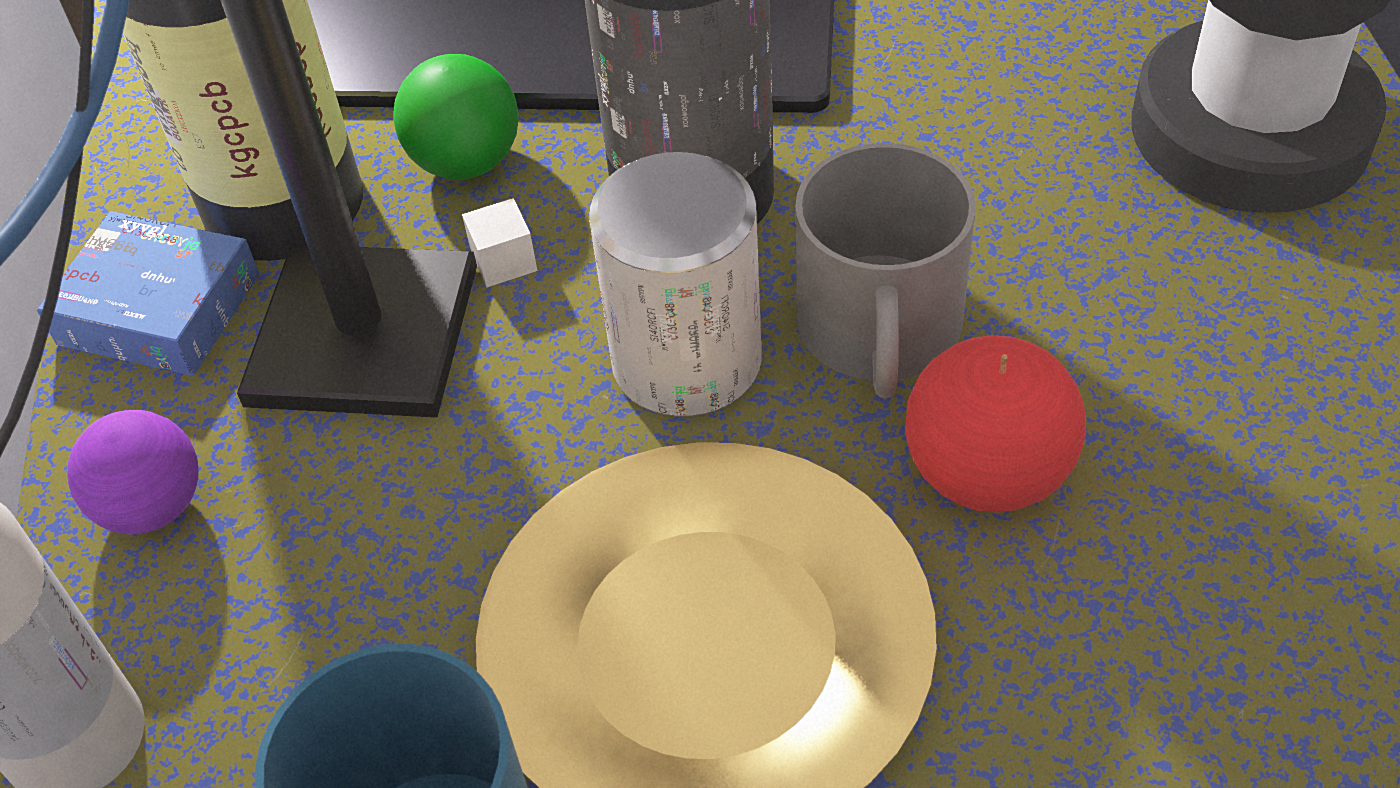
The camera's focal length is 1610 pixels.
(1) How far away from the viewer does the box at (152, 292) sit? In m, please. Leave out the unit.
Solution: 0.80
(2) What's the camera depth reading for the spot at pixel (889, 95)? In m, please. Leave out the unit.
Solution: 0.91
(3) Is the cube at (500, 242) or the spot at pixel (1016, 451) the nearer one?
Solution: spot at pixel (1016, 451)
(4) The cube at (500, 242) from the box at (152, 292), distance? In m, please. Leave out the unit.
Solution: 0.18
(5) Where along the depth axis is the mug at (882, 227), counting from the camera? In m, please. Leave out the unit.
Solution: 0.81
(6) Let me know the depth of the spot at pixel (91, 382). In m, please. Leave out the unit.
Solution: 0.81
(7) How far is the ball at (132, 472) to the spot at pixel (91, 382)? In m, please. Leave out the unit.
Solution: 0.12
(8) The spot at pixel (1204, 47) from the mug at (882, 227), distance? In m, please. Leave out the unit.
Solution: 0.19
